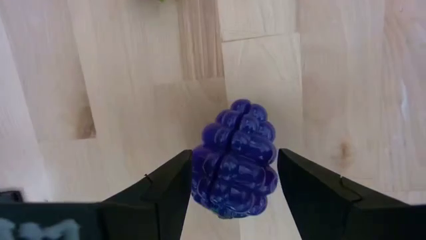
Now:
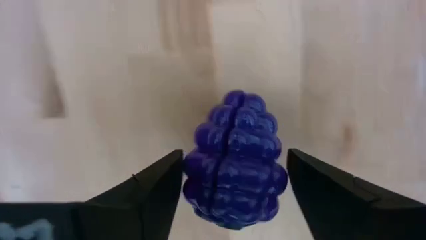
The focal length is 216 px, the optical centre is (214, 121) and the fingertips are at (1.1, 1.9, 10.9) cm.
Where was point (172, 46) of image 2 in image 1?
[191, 74]
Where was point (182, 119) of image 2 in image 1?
[197, 133]
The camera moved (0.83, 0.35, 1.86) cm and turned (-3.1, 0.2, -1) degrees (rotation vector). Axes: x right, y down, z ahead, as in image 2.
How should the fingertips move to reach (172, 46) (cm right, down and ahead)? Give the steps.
In image 1: (191, 74)
Lens distortion: small
Corrected for the turn = (191, 74) rotated by (3.1, -0.2, 1) degrees = (191, 61)
Disparity in x = 191 − 172 = 19 px
Pixels from centre = 191 − 214 = -23 px
Depth = (focal length × move right − pixels from centre × move ahead) / disparity = (216 × 0.83 − (-23) × 1.86) / 19 = (179.28 − (-42.78)) / 19 = 222.06 / 19 = 11.7 cm
Right of the camera = (x − centre x) × depth / focal length = (172 − 214) × 11.7 / 216 = -2.3 cm
Down from the camera = (y − centre y) × depth / focal length = (46 − 121) × 11.7 / 216 = -4.1 cm
From the fingertips = (right, down, depth) − fingertips = (-2.3, -4.1, 11.7) − (1.1, 1.9, 10.9) = (-3.4, -6.0, 0.8) cm
If I closed now, would that point be between the fingertips? no
